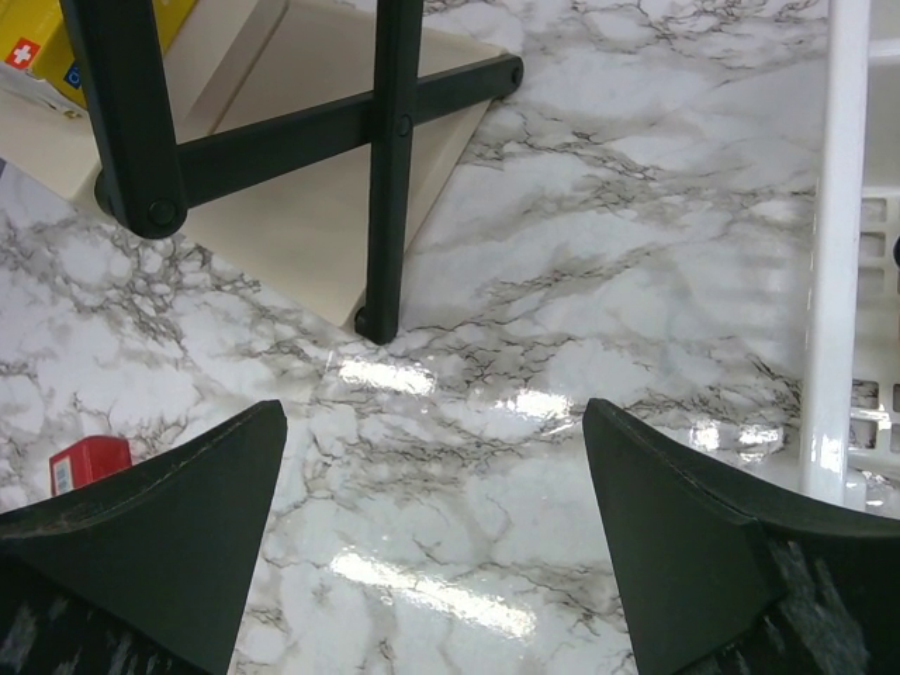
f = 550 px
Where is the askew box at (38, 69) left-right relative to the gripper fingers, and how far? Left: 13.3 cm
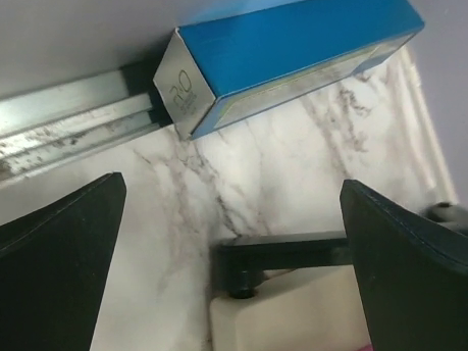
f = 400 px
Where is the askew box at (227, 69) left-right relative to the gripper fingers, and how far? Left: 0.3 cm
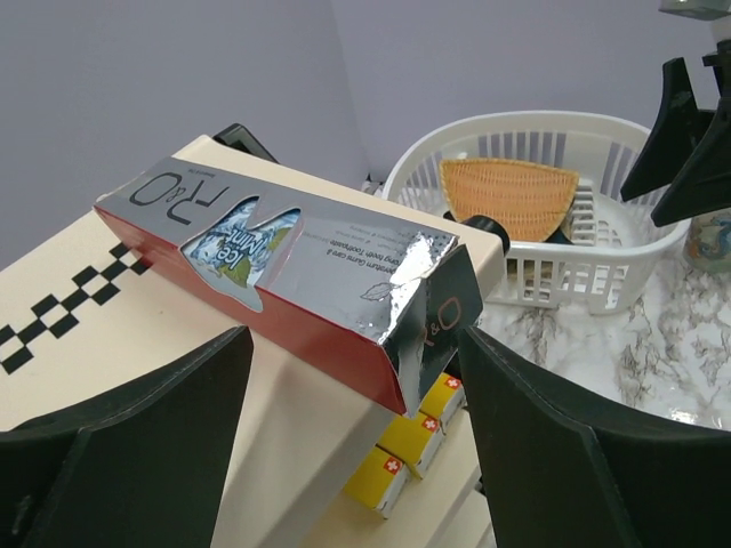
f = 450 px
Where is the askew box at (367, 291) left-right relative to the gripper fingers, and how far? Right: 0.6 cm
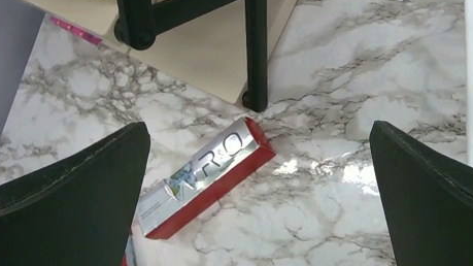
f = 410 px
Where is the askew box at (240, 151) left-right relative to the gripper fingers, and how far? Left: 3.0 cm
